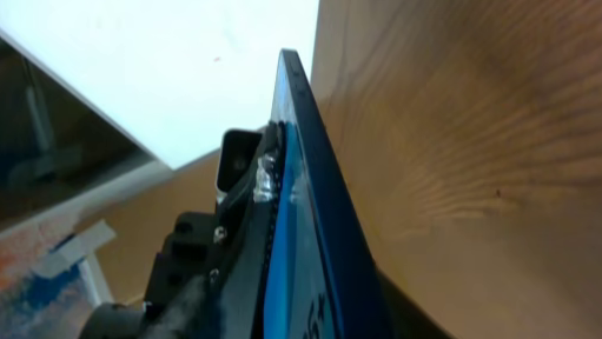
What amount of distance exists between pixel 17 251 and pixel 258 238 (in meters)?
0.873

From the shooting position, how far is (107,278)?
75.1 cm

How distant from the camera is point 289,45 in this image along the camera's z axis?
60.7cm

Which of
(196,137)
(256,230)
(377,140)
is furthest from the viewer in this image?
(196,137)

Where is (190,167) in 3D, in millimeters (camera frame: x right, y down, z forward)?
(-249, -4, 841)

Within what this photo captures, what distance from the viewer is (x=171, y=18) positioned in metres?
0.435

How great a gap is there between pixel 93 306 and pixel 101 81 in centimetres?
48.9

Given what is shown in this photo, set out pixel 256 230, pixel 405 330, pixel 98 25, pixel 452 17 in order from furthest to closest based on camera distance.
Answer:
pixel 98 25 → pixel 452 17 → pixel 256 230 → pixel 405 330

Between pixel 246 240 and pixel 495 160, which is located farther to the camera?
pixel 495 160

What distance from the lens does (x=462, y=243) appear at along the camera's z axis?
47.9 centimetres

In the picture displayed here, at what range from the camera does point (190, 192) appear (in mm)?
825

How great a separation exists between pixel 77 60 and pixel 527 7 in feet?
1.454

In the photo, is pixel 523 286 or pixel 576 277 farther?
pixel 523 286

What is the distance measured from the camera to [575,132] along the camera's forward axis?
25.5 centimetres

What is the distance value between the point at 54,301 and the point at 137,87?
505 millimetres

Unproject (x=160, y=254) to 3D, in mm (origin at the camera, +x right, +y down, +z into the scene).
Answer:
(-65, 40, 173)

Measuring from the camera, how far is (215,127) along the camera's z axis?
2.507ft

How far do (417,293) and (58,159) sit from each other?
32.17 inches

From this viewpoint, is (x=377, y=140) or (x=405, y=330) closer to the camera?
(x=405, y=330)

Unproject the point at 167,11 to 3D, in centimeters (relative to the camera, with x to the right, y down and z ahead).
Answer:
(-15.3, -18.1, 42.2)

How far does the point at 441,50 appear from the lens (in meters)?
0.339

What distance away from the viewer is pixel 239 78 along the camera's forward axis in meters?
0.631

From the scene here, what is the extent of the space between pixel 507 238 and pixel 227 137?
304mm
